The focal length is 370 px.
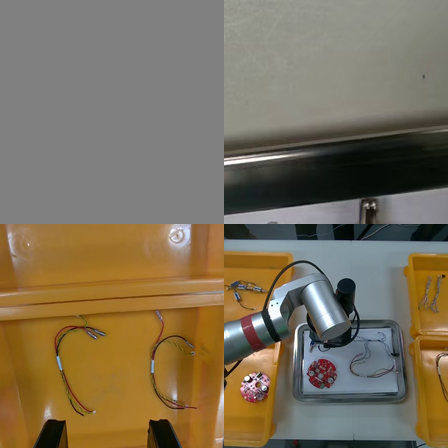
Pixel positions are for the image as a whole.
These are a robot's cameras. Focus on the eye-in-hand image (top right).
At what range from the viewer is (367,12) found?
0.092m

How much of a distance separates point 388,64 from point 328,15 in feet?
0.061

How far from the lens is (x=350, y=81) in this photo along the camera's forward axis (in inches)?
3.75

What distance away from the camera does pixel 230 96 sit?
0.316 feet

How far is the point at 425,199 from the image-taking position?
0.330ft

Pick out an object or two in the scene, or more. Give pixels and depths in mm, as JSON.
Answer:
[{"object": "metal tray", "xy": [377, 166], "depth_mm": 86}]

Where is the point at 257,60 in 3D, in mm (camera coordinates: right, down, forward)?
(-19, -12, 94)

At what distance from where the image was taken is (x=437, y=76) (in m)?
0.095

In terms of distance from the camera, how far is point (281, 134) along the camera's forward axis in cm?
9.8

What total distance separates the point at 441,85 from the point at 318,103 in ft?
0.104

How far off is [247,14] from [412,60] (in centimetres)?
4.1

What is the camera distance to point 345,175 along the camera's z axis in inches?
3.42

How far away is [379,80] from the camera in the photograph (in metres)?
0.095

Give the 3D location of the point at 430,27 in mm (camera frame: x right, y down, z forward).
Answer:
(23, -20, 92)
